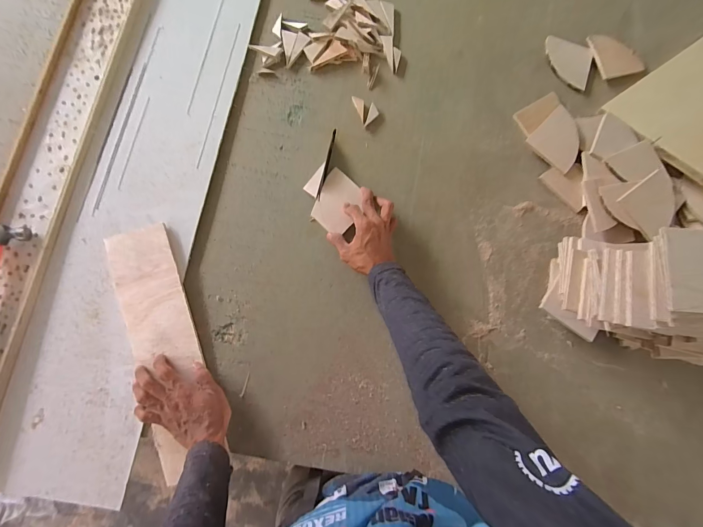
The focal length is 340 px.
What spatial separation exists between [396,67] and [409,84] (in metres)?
0.043

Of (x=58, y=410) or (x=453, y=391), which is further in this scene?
(x=58, y=410)

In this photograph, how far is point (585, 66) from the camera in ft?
2.270

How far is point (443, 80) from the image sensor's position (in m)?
0.684

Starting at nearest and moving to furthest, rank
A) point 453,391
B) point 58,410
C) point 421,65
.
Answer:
1. point 453,391
2. point 58,410
3. point 421,65

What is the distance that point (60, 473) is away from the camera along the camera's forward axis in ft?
1.718

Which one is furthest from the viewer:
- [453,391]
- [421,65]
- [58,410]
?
[421,65]

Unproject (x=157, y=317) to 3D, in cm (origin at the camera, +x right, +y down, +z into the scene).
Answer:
(-32.4, 9.1, 56.2)

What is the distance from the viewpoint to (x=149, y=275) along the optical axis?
571 millimetres

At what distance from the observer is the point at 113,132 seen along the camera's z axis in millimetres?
603

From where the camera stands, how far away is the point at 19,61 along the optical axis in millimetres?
623

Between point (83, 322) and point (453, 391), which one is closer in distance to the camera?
point (453, 391)

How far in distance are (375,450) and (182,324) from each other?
38.5cm

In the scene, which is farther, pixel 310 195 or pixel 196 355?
pixel 310 195

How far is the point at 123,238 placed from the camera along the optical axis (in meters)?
0.577

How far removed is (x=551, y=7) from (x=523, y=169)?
38.3cm

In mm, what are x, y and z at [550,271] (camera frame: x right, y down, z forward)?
(358, 14, 603)

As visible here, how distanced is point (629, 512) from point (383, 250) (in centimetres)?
58.6

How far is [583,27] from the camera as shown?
724 millimetres

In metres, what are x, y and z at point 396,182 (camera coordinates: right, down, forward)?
(0.087, -0.157, 0.648)

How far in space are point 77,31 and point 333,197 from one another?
560 millimetres

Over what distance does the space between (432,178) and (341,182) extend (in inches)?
7.01

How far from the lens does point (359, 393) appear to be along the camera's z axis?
0.578 meters
